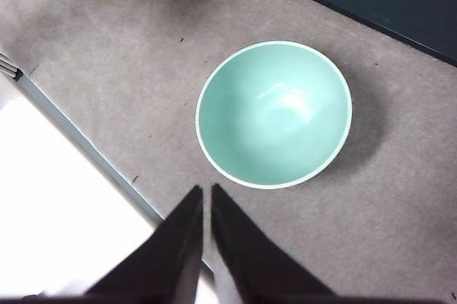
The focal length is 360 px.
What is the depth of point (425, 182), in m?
0.274
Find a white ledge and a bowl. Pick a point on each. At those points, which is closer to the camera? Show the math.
White ledge: pixel (37, 183), depth ≈ 41.3 cm
Bowl: pixel (274, 112), depth ≈ 33.4 cm
Comparison: 33.4 < 41.3
Answer: bowl
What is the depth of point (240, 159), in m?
0.312
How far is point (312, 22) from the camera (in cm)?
35.1
